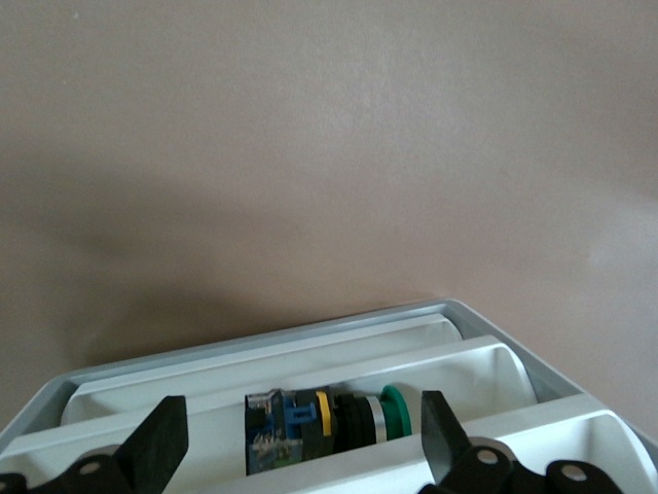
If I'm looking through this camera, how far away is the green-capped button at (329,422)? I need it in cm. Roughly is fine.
around 18 cm
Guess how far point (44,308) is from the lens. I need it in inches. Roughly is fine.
around 10 in
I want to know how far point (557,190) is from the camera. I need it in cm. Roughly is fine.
around 30 cm
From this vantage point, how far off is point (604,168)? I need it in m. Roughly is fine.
around 0.30 m
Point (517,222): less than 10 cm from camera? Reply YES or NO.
NO
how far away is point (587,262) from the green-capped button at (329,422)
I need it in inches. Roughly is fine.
around 10 in
